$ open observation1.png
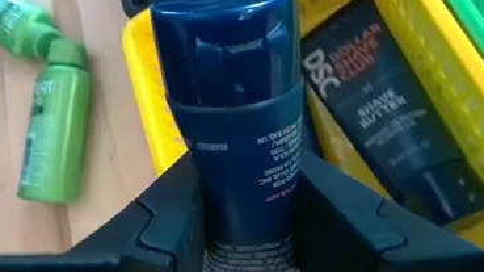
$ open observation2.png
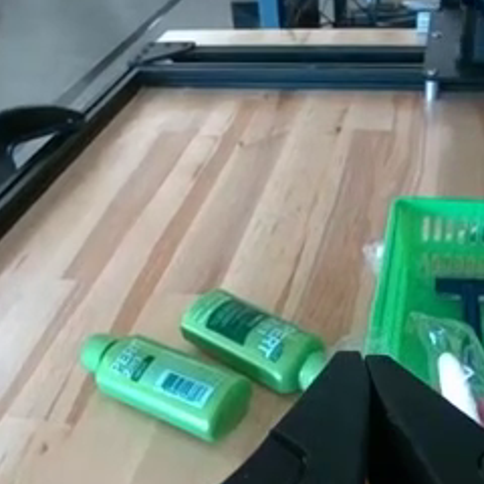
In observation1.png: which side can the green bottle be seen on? left
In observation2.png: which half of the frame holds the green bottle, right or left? left
